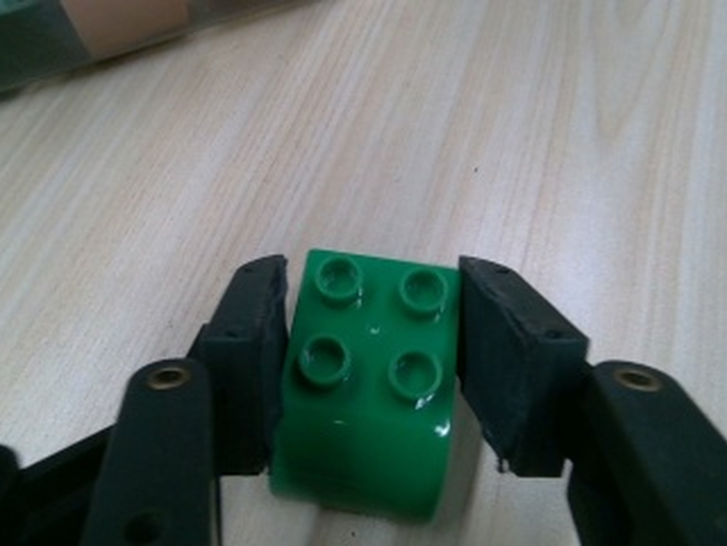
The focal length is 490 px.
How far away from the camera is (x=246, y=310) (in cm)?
7.7

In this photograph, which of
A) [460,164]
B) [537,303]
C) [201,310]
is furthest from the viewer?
[460,164]

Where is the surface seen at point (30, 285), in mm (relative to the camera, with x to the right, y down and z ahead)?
(-84, 3, 118)

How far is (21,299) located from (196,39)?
3.79 inches

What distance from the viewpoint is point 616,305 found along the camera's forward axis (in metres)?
0.121

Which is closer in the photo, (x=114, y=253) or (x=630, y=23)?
(x=114, y=253)

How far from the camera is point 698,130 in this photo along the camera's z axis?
5.68 inches

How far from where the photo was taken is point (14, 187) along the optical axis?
0.131m

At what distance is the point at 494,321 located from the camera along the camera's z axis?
0.081 metres

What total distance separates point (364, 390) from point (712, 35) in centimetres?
16.3

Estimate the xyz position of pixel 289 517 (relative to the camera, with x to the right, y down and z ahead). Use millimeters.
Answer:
(-15, 49, 99)

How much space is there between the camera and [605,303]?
0.396ft

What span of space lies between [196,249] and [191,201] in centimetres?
1.5

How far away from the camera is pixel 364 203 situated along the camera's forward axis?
13.1cm

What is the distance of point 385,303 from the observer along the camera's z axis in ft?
0.301

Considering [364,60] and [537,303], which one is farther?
[364,60]
